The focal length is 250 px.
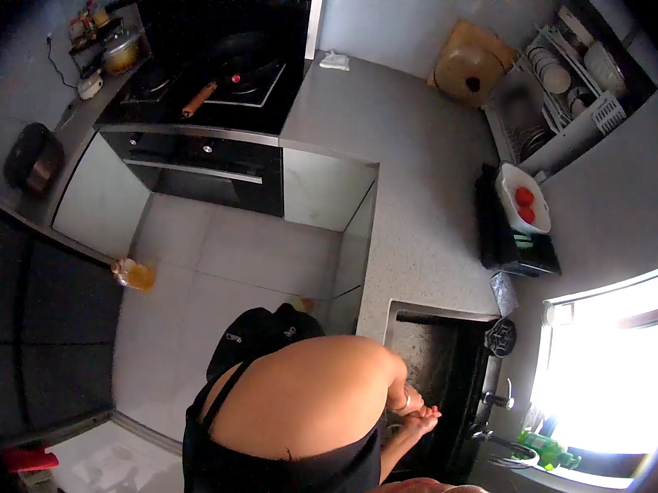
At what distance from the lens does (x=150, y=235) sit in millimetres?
1235

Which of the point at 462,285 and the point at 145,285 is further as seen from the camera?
the point at 145,285

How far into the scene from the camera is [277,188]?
104.1cm

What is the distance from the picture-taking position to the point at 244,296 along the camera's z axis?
1352 millimetres

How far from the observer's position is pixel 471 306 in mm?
657

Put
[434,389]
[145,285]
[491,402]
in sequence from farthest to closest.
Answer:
1. [145,285]
2. [434,389]
3. [491,402]

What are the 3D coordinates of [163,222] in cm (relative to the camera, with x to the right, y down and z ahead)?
(-98.1, -14.2, 127.5)

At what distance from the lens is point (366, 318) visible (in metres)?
0.60

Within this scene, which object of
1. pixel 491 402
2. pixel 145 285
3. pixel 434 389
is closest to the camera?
pixel 491 402

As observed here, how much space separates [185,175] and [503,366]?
1652mm

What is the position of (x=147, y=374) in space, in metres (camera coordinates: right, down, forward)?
(-0.983, 0.701, 0.987)

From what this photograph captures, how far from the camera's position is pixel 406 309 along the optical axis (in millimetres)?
635

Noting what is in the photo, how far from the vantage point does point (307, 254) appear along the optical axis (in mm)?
1438

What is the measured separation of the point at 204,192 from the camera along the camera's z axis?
1233mm

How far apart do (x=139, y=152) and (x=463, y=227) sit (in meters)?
1.21

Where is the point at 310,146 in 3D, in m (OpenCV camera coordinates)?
(-0.056, -0.301, 0.725)

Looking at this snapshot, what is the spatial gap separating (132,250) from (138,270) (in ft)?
0.90

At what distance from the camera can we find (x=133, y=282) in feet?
3.40

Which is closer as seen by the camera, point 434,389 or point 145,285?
point 434,389

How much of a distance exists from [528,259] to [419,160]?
0.47 metres

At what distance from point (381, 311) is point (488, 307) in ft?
1.21

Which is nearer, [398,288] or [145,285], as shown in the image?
[398,288]

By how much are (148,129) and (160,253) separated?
856mm
